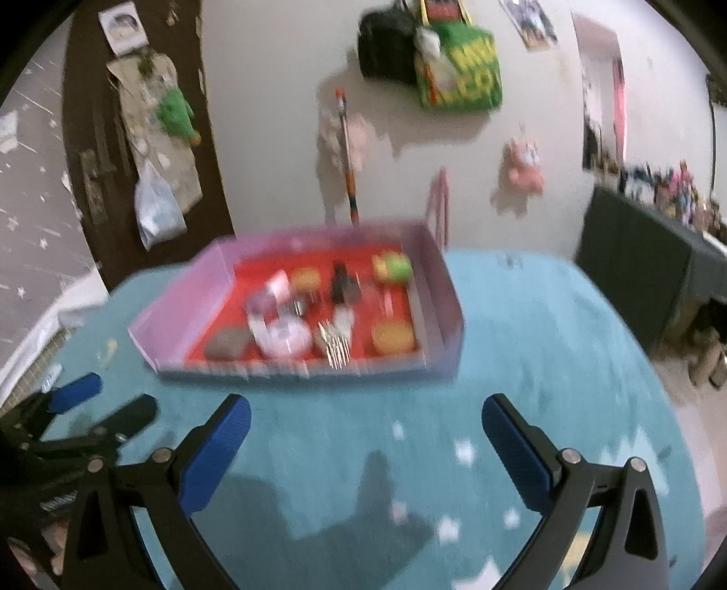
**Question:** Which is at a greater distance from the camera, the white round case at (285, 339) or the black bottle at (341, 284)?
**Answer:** The black bottle.

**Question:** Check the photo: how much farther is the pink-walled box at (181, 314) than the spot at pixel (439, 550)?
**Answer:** Roughly 7.6 inches.

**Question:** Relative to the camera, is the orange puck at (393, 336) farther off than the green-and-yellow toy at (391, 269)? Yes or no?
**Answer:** No.

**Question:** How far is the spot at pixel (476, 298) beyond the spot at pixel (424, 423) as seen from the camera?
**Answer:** Roughly 5.0 inches.

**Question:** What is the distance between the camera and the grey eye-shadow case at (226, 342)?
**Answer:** Roughly 10.3 inches.

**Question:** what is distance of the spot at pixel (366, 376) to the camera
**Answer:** Roughly 8.0 inches.

